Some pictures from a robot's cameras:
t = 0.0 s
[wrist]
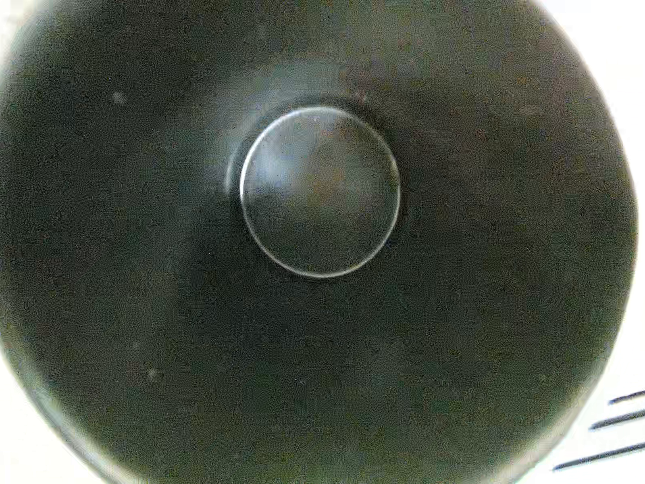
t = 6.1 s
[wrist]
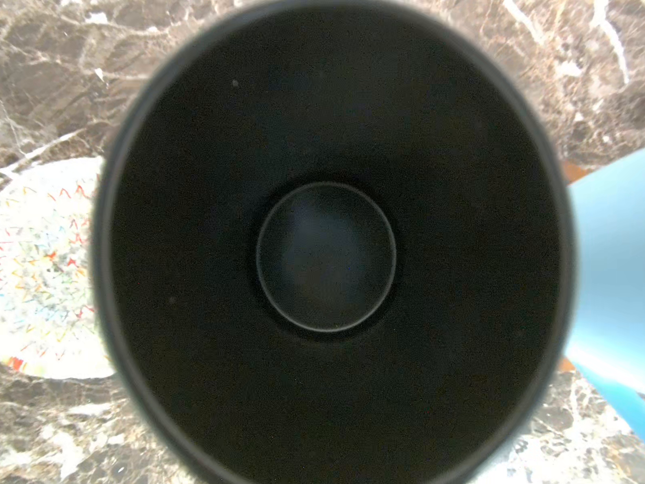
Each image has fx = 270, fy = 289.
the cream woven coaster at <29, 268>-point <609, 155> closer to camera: the cream woven coaster at <29, 268>
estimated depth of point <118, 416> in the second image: 14 cm
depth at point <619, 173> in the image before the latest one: 5 cm
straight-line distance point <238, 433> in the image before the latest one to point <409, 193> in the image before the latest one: 10 cm
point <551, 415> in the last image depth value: 14 cm
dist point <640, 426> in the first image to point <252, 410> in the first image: 26 cm
